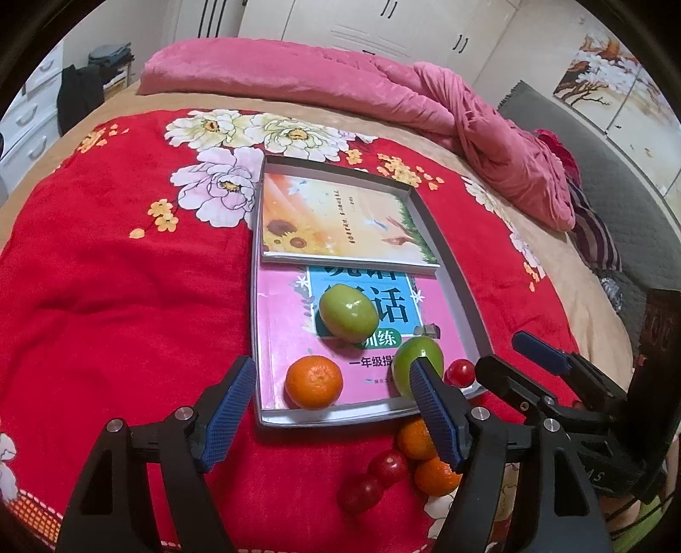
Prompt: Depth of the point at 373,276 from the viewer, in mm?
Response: about 271 mm

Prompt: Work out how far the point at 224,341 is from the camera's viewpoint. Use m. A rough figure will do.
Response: about 0.19 m

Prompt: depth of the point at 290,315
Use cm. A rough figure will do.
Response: about 22 cm

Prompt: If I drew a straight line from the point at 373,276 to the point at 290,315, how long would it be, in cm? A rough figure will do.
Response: about 10 cm

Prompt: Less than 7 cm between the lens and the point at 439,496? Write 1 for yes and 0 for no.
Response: 0

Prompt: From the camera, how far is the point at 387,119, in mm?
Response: about 612 mm

